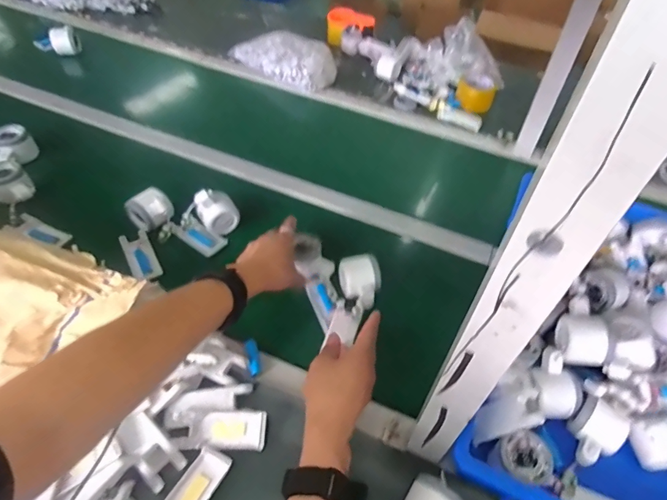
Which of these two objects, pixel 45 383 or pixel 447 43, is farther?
pixel 447 43

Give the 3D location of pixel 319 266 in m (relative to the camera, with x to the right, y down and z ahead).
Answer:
(-0.020, 0.027, 0.662)

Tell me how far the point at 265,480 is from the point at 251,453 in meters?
0.035

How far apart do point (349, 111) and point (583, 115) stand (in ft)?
3.025

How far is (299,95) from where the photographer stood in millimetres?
1073

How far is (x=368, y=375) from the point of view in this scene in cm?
46.9

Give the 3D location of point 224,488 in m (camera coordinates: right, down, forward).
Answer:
(-0.120, 0.266, 0.476)

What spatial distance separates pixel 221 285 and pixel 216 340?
0.145 metres

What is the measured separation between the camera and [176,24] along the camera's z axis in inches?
59.49

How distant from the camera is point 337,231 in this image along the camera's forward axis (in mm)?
854

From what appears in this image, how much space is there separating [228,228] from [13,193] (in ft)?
1.319

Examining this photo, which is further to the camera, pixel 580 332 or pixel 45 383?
pixel 580 332

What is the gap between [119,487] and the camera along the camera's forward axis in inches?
18.39

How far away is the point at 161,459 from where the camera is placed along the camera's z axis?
1.610ft

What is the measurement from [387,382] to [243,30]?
1347 mm

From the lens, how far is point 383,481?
480 millimetres

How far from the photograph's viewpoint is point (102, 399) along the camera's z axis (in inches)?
13.44

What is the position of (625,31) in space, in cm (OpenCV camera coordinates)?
(9.9, -7.4, 13.3)

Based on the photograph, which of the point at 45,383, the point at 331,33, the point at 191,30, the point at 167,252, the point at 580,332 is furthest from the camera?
the point at 191,30

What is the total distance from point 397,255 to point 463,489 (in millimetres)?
478

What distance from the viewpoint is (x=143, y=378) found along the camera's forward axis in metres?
0.376

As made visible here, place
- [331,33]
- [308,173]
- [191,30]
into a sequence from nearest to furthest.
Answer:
[308,173]
[331,33]
[191,30]

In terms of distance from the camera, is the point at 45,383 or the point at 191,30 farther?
the point at 191,30
